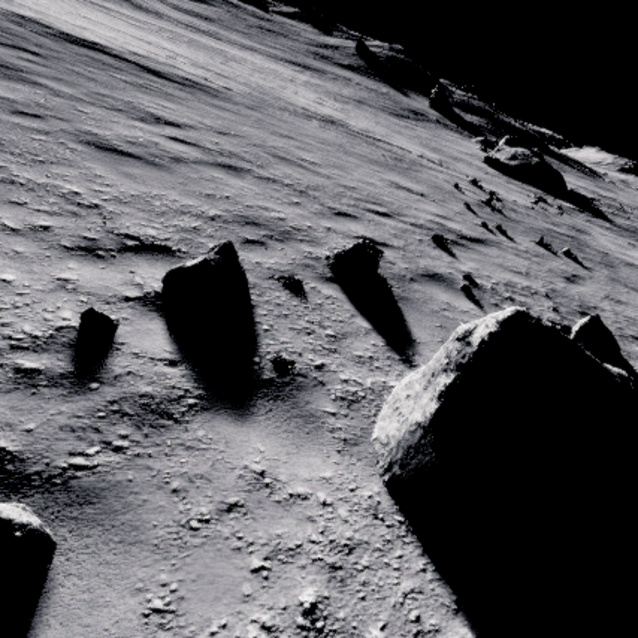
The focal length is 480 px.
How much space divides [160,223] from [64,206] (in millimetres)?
883

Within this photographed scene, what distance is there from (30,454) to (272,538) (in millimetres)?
1234

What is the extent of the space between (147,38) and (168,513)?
24704 millimetres

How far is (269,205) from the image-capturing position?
24.0ft

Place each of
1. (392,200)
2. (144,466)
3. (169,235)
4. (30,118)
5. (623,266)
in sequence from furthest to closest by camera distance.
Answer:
(623,266), (392,200), (30,118), (169,235), (144,466)

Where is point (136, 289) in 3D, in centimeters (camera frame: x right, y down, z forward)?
(-146, -27, 416)

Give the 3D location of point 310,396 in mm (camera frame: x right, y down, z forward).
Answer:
(-44, 561, 3623)

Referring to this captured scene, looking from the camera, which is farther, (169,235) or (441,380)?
(169,235)

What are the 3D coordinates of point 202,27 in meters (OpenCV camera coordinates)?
(-12.18, -31.22, 51.06)

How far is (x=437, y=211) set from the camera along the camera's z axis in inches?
439

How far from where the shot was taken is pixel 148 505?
2.50 m

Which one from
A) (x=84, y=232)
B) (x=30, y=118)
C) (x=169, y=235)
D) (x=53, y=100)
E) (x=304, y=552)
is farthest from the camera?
(x=53, y=100)

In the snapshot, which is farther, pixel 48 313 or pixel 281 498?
pixel 48 313

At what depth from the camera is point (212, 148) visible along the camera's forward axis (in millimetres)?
9132

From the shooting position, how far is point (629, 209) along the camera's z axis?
119 feet

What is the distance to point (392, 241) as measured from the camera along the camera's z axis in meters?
7.83

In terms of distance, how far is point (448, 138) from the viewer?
1553 inches

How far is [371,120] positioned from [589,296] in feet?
74.2

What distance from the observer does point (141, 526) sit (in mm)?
2400

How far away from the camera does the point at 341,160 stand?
41.4ft

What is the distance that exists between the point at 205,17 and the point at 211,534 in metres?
71.1

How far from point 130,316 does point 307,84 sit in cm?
3540

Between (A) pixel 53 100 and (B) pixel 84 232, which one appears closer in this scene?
(B) pixel 84 232
